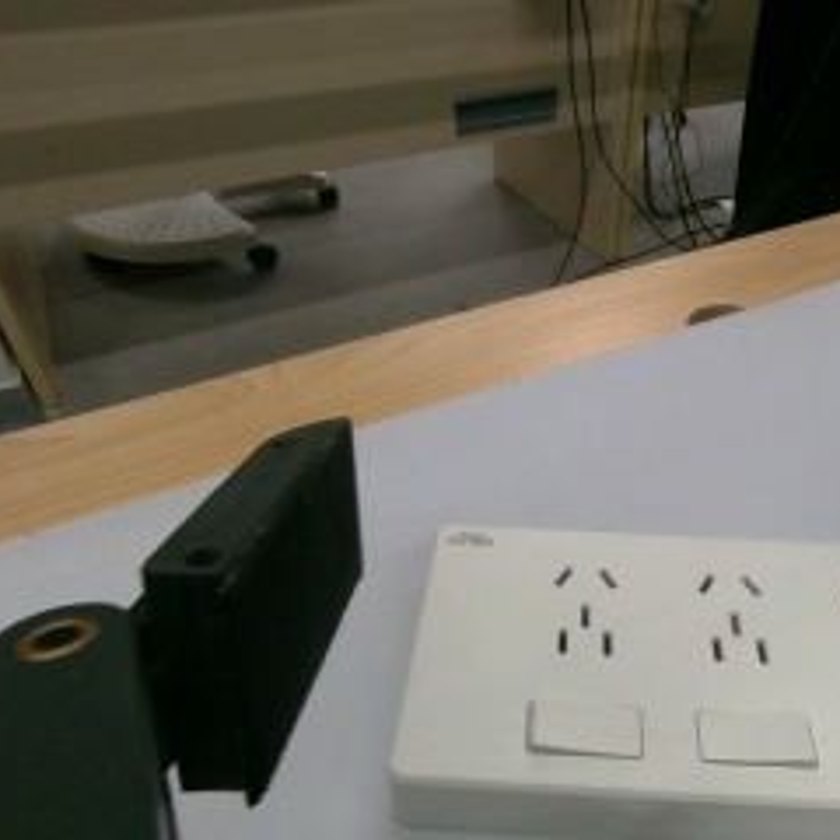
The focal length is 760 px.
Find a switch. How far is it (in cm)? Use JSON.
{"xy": [593, 729], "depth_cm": 19.3}
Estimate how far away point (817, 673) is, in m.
0.208
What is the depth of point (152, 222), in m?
1.619
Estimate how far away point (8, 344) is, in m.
1.237
